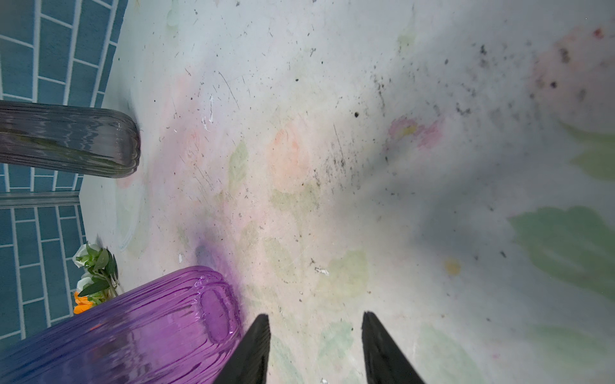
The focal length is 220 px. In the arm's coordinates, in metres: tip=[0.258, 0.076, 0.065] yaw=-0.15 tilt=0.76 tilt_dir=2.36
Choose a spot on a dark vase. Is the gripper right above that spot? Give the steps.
Dark vase: pixel (71, 139)
Spot straight below the gripper: (364, 279)
Offset right in the picture ≈ -0.415 m
Offset up in the picture ≈ 0.118 m
Picture right, in the arm's axes = (cos(yaw), sin(yaw)) = (cos(-0.15), sin(-0.15)) = (0.989, -0.149)
Picture up, in the arm's axes = (-sin(yaw), cos(yaw)) = (0.149, 0.989)
Move = offset right × picture right + offset up × picture up = -0.415 × (0.989, -0.149) + 0.118 × (0.149, 0.989) = (-0.393, 0.179) m
Goal = tip + move = (0.258, 0.076) + (-0.393, 0.179) = (-0.135, 0.255) m
Length of the move = √((-0.393)² + 0.179²) = 0.432 m
Lined up (within 0.02 m)? 0.432 ≥ 0.02, so no
